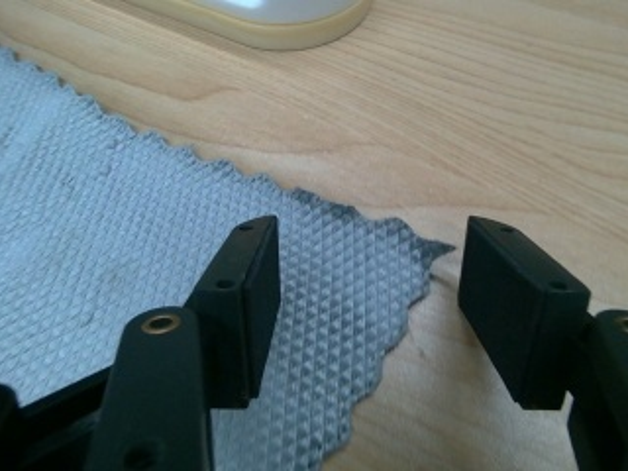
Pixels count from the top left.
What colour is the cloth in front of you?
Bluish grey
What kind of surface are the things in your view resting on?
A light wood-grain tabletop
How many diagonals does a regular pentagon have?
Five
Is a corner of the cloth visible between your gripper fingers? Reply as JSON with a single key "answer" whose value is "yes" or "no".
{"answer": "yes"}
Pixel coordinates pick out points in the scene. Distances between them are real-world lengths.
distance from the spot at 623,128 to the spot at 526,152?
Approx. 0.034 m
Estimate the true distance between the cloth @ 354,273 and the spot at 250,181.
Approx. 0.043 m
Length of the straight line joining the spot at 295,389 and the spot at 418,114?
Approx. 0.094 m
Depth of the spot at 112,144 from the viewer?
Approx. 0.139 m
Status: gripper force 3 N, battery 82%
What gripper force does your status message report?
3 N
